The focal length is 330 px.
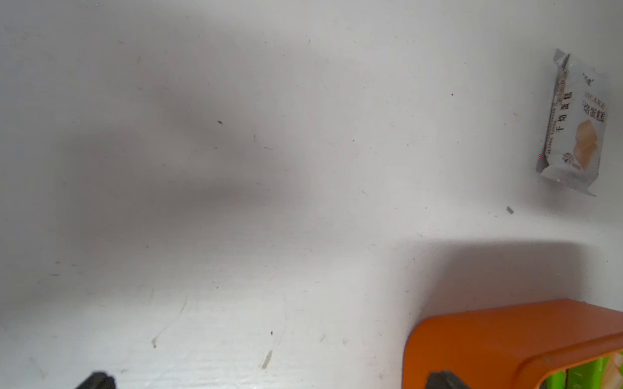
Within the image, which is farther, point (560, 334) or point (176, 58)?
point (560, 334)

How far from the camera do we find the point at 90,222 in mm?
114

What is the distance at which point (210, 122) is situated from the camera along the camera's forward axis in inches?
5.36

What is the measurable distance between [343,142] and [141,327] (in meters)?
0.119

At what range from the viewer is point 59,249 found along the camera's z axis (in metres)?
0.109

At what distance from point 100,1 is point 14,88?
0.137ft

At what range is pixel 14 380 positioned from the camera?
0.336 ft

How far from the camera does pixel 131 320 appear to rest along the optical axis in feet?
0.397

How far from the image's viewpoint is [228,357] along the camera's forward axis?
0.141 m

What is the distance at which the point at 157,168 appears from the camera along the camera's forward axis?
0.412 ft

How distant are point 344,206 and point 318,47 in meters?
0.073

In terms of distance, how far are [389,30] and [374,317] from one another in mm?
143

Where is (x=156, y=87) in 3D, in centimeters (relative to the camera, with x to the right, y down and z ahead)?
(-6.1, -3.9, 12.5)

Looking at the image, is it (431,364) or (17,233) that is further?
(431,364)

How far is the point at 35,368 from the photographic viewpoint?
0.105m

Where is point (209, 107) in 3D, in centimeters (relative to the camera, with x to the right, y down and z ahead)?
(-4.3, -3.4, 13.6)

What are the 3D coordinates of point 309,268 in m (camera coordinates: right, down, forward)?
(-0.002, 0.033, 0.161)

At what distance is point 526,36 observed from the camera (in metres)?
0.247

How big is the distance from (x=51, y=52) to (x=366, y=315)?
17.5 cm

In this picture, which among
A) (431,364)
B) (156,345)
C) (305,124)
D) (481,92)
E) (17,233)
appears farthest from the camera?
(481,92)

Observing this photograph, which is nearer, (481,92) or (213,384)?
(213,384)

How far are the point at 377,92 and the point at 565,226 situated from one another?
19.5 cm

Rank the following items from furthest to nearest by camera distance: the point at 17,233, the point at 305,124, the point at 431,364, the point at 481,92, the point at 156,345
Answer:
the point at 481,92, the point at 431,364, the point at 305,124, the point at 156,345, the point at 17,233
